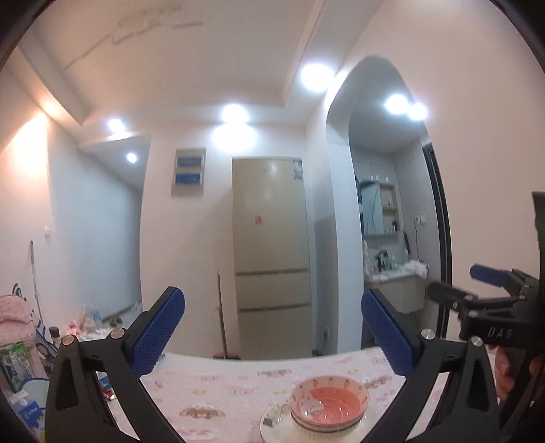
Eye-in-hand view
[request] how much deeper in the frame is the surface at (307, 144) than the surface at (354, 177)
[reply] 1.4 feet
[request] distance from the surface at (354, 177) to the surface at (271, 181)?
[reply] 2.4 feet
[request] The surface at (291, 231) or the surface at (309, 116), farther from camera?
[reply] the surface at (309, 116)
